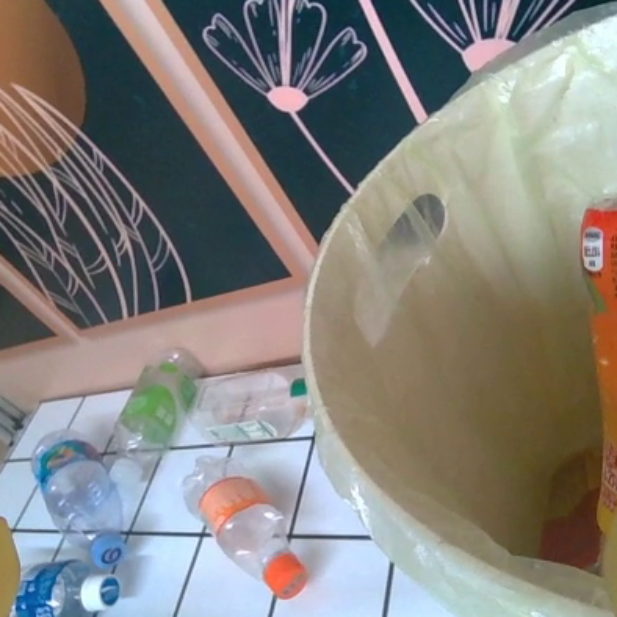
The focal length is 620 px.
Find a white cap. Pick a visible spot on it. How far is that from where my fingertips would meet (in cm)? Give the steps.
Where the fingertips would meet: at (309, 546), depth ≈ 9.3 cm
White cap: at (102, 589), depth ≈ 55.2 cm
Forward = object depth − fingertip depth = 55.2 − 9.3 = 45.9 cm
Right of the fingertips ≈ -17.5 cm
Down from the fingertips ≈ 20.9 cm
Straight-line distance = √(forward² + right² + down²) = √(45.9² + (-17.5)² + 20.9²) = 53.4 cm
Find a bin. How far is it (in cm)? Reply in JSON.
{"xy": [447, 354], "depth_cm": 31.8}
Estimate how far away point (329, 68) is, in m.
0.437
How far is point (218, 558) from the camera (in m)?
0.562
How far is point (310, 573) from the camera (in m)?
0.505
